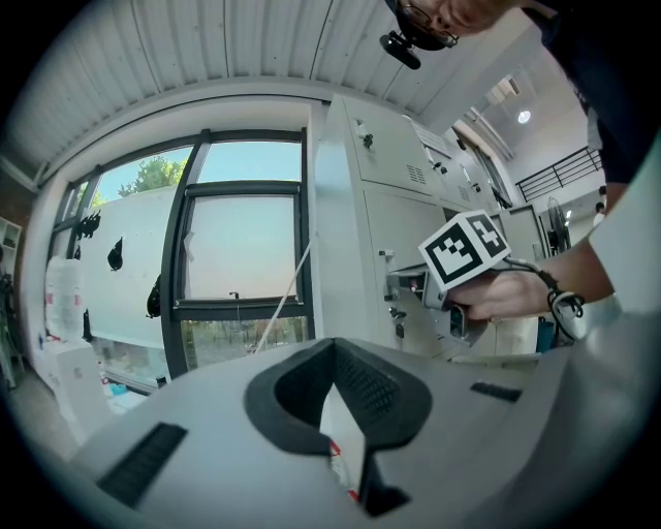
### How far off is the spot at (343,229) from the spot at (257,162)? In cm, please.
I get 120.2 centimeters.

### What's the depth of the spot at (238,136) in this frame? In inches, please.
It's roughly 41.4 inches from the lens.

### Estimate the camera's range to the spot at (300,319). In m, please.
Depth: 0.973 meters.

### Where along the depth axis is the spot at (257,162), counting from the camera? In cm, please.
It's 108.8 centimeters away.

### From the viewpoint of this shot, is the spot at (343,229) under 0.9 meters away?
yes

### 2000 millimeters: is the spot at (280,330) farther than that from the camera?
no

